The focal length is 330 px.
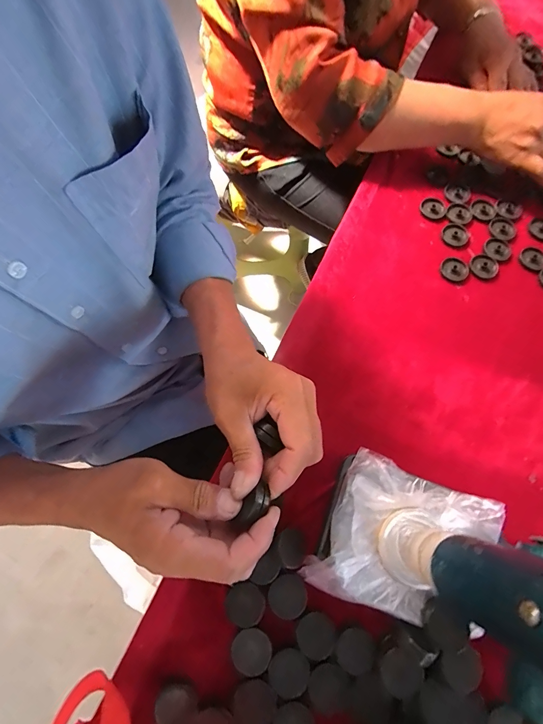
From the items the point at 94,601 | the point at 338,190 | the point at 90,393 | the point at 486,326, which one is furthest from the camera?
the point at 94,601

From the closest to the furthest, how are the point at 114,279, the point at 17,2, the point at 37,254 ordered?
the point at 17,2
the point at 37,254
the point at 114,279

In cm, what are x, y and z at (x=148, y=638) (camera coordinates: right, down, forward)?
(-10.6, 23.9, 28.7)

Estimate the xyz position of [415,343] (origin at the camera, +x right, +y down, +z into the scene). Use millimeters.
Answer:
(164, -21, 377)

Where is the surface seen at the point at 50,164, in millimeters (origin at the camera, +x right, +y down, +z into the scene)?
(-128, -115, 192)

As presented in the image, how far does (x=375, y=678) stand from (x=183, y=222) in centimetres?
43.5

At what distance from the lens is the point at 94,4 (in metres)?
0.177

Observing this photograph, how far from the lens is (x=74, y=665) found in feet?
3.002

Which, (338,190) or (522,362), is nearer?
(522,362)

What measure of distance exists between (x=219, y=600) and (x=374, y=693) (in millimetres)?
141

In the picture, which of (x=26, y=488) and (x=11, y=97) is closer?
(x=11, y=97)

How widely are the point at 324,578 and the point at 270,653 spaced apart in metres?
0.074

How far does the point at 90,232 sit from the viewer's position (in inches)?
9.09

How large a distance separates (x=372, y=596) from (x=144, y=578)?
2.043ft

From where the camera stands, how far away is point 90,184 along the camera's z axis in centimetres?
20.9

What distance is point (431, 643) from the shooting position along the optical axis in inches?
10.23

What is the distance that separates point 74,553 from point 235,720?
35.12 inches

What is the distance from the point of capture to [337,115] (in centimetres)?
39.7

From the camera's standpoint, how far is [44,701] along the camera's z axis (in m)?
0.886

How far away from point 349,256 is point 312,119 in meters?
0.180

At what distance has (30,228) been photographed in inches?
8.00

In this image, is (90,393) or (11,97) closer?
(11,97)

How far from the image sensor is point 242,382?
0.783 feet
